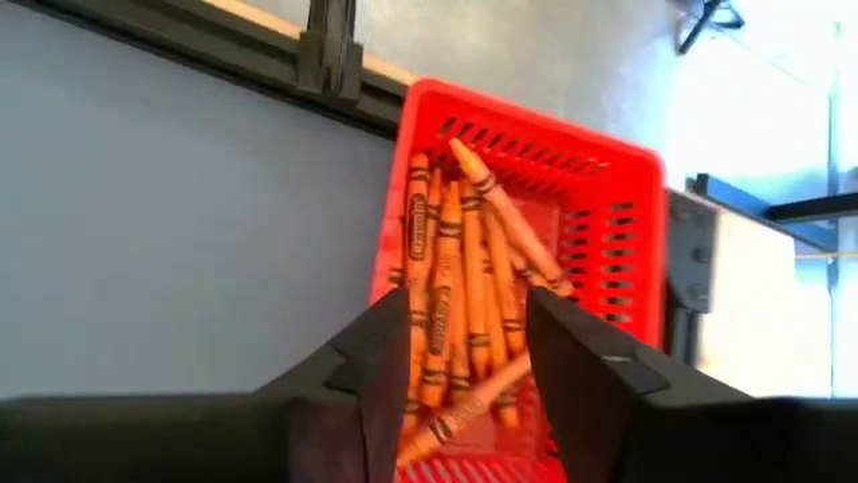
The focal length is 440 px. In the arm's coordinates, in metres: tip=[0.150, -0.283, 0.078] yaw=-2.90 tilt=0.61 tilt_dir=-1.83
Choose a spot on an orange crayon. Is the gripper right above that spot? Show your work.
Orange crayon: at (448, 260)
Where the gripper would land: (384, 313)
Gap right in the picture ≈ 0.020 m
Gap up in the picture ≈ 0.021 m
Picture right, in the arm's axes = (cos(yaw), sin(yaw)) = (cos(-2.90), sin(-2.90)) = (-0.971, -0.239)
Picture up, in the arm's axes = (-sin(yaw), cos(yaw)) = (0.239, -0.971)
Move = gap right * picture right + gap up * picture up = 0.020 * (-0.971, -0.239) + 0.021 * (0.239, -0.971) = (-0.014, -0.025) m
Target = tip + move = (0.150, -0.283) + (-0.014, -0.025) = (0.136, -0.308) m
Length of the move = sqrt((-0.014)^2 + (-0.025)^2) = 0.029 m
Lined up (within 0.02 m)? 0.029 >= 0.02, so no
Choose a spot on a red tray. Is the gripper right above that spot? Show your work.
Red tray: at (582, 180)
Where the gripper would land: (384, 313)
Gap right in the picture ≈ 0.083 m
Gap up in the picture ≈ 0.060 m
Picture right, in the arm's axes = (cos(yaw), sin(yaw)) = (cos(-2.90), sin(-2.90)) = (-0.971, -0.239)
Picture up, in the arm's axes = (-sin(yaw), cos(yaw)) = (0.239, -0.971)
Move = gap right * picture right + gap up * picture up = 0.083 * (-0.971, -0.239) + 0.060 * (0.239, -0.971) = (-0.066, -0.078) m
Target = tip + move = (0.150, -0.283) + (-0.066, -0.078) = (0.084, -0.361) m
Length of the move = sqrt((-0.066)^2 + (-0.078)^2) = 0.102 m
Lined up (within 0.02 m)? 0.102 >= 0.02, so no
